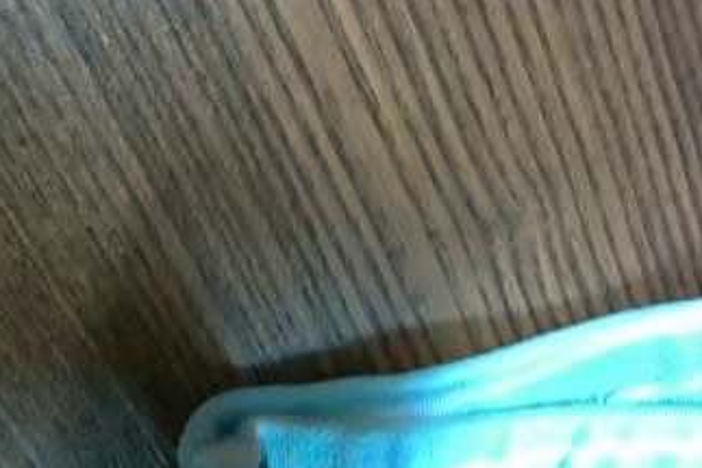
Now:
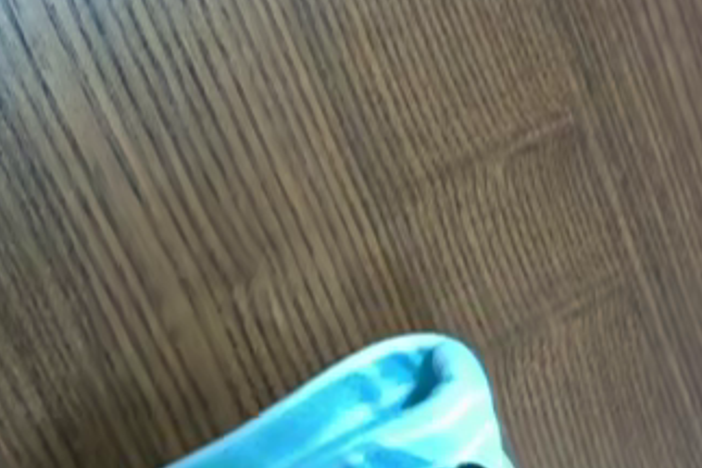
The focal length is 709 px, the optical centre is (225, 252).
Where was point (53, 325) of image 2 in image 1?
[271, 292]
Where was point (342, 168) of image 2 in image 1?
[650, 75]
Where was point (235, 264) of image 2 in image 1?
[498, 209]
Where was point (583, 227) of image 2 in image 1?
out of view
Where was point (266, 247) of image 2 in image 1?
[539, 185]
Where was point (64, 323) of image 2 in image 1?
[284, 289]
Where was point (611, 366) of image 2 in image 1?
out of view
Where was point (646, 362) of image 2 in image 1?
out of view
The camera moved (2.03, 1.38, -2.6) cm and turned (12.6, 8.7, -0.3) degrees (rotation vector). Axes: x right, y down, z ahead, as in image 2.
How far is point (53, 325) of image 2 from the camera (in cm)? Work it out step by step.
In image 1: (271, 292)
Lens distortion: small
With the camera's turn undone = (271, 292) rotated by (-12.6, -8.7, 0.3) degrees = (162, 453)
Parallax in y = 453 - 325 = 128 px
Pixels from centre = 453 - 252 = 201 px
Depth = (focal length × move down - pixels from centre × move ahead) / parallax = (709 × 1.38 - 201 × (-2.6)) / 128 = (978.42 - (-522.6)) / 128 = 1501.02 / 128 = 11.7 cm
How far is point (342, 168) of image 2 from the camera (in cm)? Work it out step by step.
In image 1: (650, 75)
Lens distortion: small
With the camera's turn undone = (650, 75) rotated by (-12.6, -8.7, 0.3) degrees = (506, 243)
Parallax in x = 506 - 342 = 164 px
Pixels from centre = 506 - 225 = 281 px
Depth = (focal length × move right - pixels from centre × move ahead) / parallax = (709 × 2.03 - 281 × (-2.6)) / 164 = (1439.27 - (-730.6)) / 164 = 2169.87 / 164 = 13.2 cm
